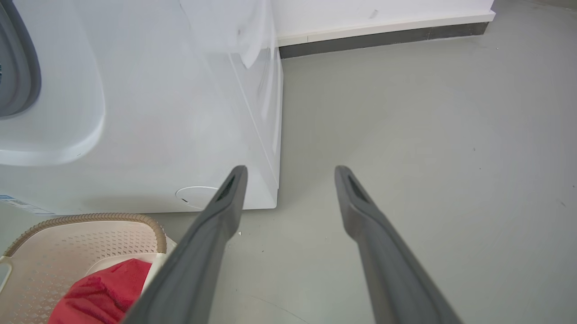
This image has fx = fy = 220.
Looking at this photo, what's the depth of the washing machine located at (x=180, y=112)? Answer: 226 millimeters.
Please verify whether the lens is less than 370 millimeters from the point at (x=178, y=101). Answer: Yes.
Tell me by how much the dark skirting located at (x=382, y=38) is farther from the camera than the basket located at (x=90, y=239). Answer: 342 millimeters.
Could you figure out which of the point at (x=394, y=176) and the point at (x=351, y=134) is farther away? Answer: The point at (x=351, y=134).
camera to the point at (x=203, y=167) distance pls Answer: 311 millimeters.
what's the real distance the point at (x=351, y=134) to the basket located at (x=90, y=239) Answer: 586 millimeters.
